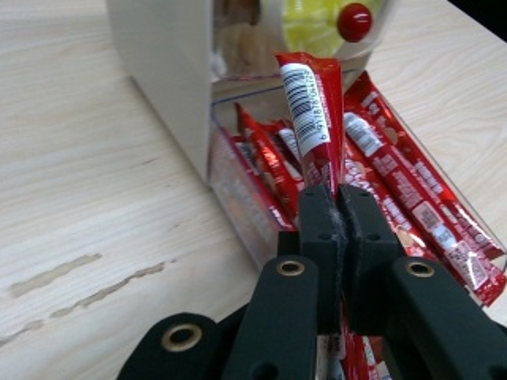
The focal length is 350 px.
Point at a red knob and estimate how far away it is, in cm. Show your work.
Position in the image: (355, 18)
Endpoints: (338, 22), (371, 22)
Span in pixels = 371 − 338 = 33 px
Actual span ≈ 1.6 cm
Depth = focal length × actual span ÷ span in pixels = 350 × 1.6 ÷ 33 = 17.0 cm
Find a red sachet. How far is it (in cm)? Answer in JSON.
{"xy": [311, 75], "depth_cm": 12.3}
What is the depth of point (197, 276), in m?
0.213
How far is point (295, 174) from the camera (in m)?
0.184
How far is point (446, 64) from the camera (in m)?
0.460
